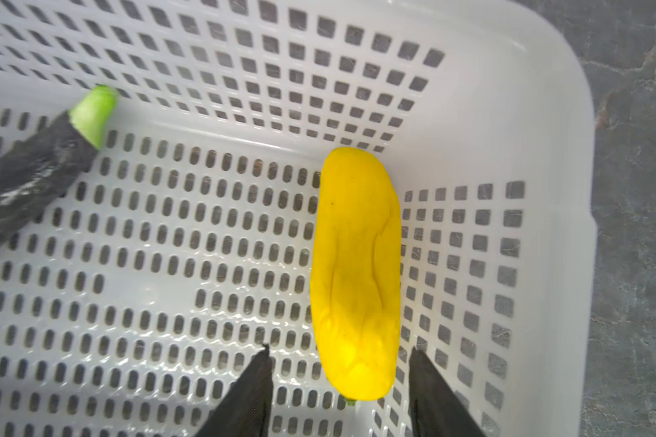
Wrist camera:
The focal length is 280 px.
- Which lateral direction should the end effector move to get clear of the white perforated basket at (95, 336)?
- Right
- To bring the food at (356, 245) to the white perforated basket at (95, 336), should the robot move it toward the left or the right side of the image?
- Left
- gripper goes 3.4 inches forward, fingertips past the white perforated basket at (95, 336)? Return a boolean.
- True
